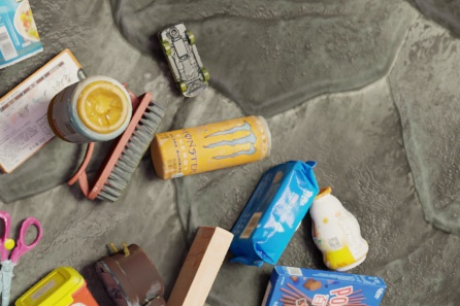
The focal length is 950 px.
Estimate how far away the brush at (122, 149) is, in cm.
115.8
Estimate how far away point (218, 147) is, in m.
1.17
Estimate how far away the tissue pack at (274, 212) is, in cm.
121.1
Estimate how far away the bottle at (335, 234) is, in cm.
125.2
